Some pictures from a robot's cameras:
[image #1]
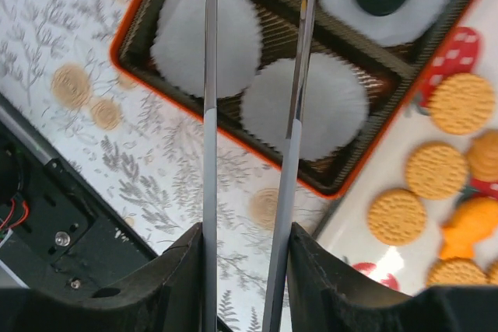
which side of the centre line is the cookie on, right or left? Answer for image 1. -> Right.
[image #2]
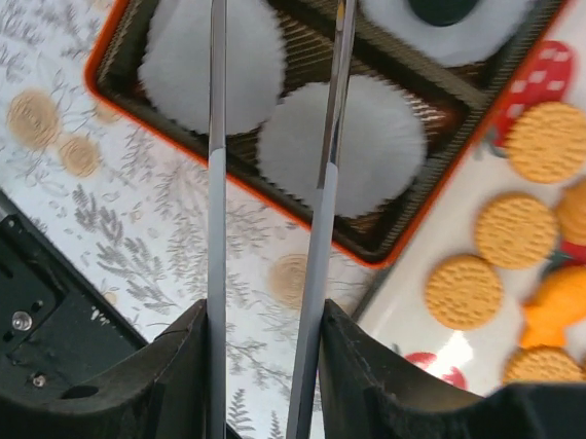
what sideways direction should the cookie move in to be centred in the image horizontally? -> Left.
